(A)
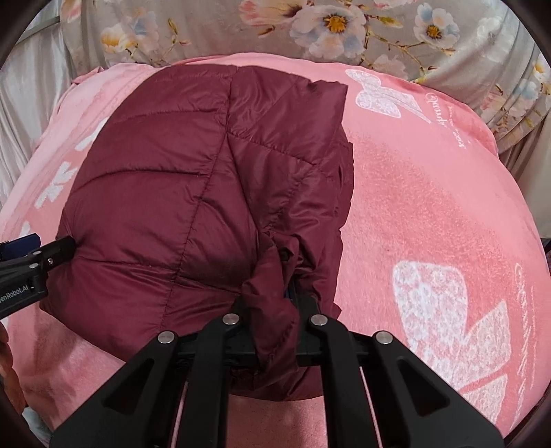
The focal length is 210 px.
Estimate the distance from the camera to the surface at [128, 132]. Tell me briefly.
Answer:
The surface at [128, 132] sits about 11.5cm away.
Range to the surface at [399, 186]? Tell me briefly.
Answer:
Approximately 22.8cm.
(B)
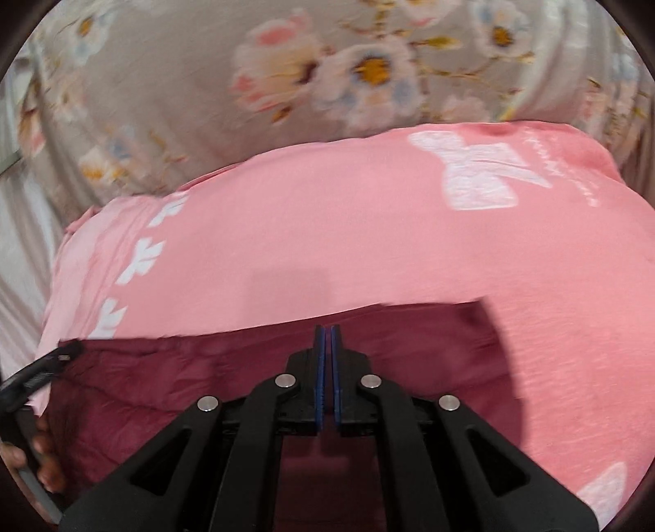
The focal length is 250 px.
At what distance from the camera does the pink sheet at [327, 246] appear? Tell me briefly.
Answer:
28.4cm or so.
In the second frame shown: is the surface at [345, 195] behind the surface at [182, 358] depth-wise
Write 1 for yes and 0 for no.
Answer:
1
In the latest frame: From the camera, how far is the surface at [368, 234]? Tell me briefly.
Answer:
The depth is 27.9cm.
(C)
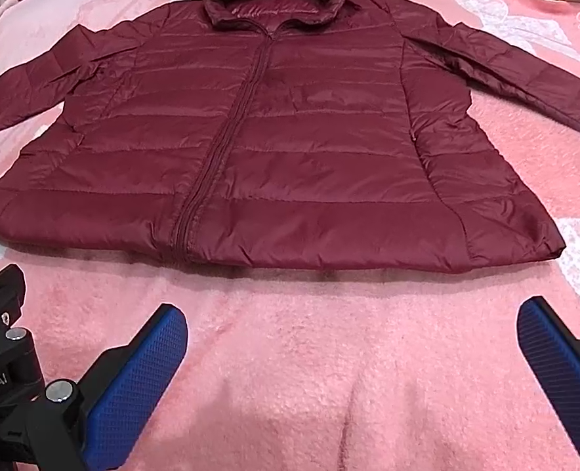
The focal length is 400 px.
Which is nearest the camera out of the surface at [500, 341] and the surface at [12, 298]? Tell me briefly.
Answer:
The surface at [12, 298] is nearer the lens.
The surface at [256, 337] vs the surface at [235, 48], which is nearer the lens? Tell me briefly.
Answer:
The surface at [256, 337] sits closer.
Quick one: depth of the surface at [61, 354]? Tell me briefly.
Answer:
I'd say 24.6cm.
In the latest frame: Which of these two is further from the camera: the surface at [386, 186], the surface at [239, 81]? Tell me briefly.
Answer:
The surface at [239, 81] is deeper.
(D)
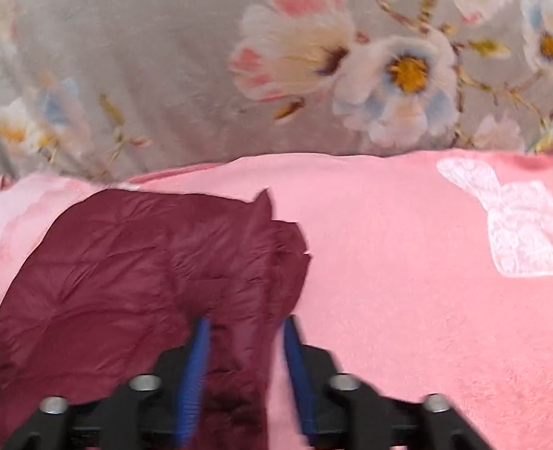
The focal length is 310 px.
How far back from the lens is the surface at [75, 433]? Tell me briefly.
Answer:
It's about 5.1cm away.
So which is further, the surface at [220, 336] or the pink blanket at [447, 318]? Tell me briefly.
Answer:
The pink blanket at [447, 318] is farther.
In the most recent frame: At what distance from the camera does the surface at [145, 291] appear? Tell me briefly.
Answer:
The depth is 19.4cm.
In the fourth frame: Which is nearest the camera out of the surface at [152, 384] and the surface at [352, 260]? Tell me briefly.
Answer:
The surface at [152, 384] is closer to the camera.
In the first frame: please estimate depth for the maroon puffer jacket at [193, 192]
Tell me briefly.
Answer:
Approximately 10.9cm.
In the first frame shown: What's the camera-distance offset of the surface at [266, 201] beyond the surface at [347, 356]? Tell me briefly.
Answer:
My estimate is 5.8cm.
